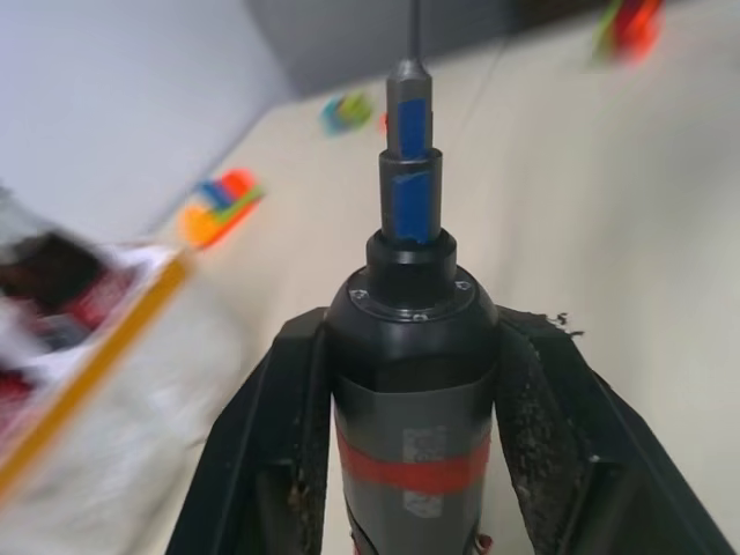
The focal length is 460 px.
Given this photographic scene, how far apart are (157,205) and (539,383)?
63.5 centimetres

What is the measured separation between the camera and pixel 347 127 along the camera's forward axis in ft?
1.786

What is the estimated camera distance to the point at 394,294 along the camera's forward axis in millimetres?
80

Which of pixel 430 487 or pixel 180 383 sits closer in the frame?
pixel 430 487

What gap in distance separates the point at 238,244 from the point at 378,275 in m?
0.409

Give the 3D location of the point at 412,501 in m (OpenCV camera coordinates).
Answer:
(0.008, 0.045, 0.091)

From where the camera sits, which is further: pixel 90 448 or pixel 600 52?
pixel 600 52

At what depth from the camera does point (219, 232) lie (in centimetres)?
49.1

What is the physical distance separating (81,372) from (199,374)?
0.072 m

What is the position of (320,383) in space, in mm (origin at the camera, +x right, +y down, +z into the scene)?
(-9, 18, 79)

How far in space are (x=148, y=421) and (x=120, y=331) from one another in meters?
0.057

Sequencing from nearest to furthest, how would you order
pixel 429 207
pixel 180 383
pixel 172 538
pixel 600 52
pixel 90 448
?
pixel 172 538, pixel 429 207, pixel 90 448, pixel 180 383, pixel 600 52

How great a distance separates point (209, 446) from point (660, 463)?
6.3cm

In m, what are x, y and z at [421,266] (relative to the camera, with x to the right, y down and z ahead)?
(0.009, -0.002, 0.077)

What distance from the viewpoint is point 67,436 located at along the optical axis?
0.697 ft

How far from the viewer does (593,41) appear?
1.433 feet

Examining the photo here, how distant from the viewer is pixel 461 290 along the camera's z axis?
8.5 cm

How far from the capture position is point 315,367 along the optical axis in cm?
7.6

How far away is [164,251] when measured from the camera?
0.871 ft

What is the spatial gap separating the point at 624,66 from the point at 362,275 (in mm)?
409

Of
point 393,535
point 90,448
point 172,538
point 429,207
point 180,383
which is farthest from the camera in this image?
point 180,383

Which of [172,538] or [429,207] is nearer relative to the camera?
[172,538]

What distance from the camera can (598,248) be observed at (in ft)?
0.844
